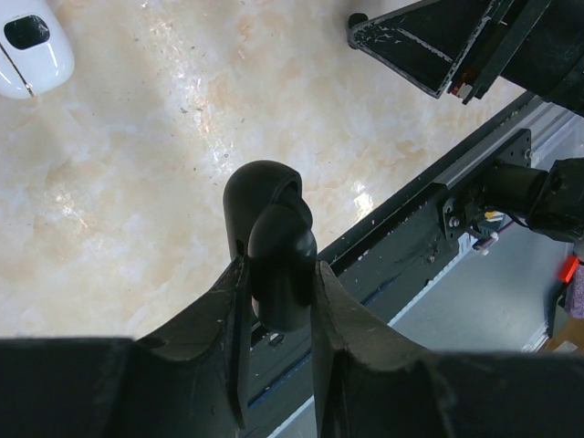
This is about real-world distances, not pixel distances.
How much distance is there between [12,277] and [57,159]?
0.077 metres

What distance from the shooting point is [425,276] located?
0.503m

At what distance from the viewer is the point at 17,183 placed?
0.218 meters

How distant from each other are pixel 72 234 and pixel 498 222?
0.536 m

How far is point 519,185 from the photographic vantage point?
18.64 inches

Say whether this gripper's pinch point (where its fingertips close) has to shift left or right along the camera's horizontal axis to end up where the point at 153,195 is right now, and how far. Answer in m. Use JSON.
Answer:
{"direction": "left", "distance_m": 0.091}

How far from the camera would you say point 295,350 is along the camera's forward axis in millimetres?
402

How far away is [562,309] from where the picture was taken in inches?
35.33

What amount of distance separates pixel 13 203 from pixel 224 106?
146 mm

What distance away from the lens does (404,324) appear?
1.675ft

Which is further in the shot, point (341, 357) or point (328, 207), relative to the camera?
point (328, 207)

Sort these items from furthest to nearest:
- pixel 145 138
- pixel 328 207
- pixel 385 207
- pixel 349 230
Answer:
pixel 385 207 → pixel 349 230 → pixel 328 207 → pixel 145 138

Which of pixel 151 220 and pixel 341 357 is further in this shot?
pixel 151 220

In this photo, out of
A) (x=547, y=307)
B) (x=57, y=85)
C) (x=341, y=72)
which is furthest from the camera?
(x=547, y=307)

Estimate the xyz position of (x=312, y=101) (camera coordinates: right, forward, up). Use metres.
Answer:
(0.017, 0.325, 0.096)

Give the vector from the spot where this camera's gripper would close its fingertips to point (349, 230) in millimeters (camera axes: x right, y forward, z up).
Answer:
(62, 253, 8)

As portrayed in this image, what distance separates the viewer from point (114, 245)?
0.859ft

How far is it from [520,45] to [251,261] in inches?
8.64

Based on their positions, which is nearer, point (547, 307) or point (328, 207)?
point (328, 207)

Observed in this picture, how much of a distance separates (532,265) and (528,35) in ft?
1.974

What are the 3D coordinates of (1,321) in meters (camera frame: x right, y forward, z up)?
(-0.178, 0.234, -0.063)

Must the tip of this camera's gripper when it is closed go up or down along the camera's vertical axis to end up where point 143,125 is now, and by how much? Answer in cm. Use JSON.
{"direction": "up", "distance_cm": 7.9}

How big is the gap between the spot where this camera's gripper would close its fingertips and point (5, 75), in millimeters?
163

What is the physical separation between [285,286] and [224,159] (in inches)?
7.23

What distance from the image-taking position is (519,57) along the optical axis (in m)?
0.243

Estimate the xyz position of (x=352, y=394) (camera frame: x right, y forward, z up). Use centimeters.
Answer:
(0.9, 5.9, -2.6)

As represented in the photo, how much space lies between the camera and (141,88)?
243mm
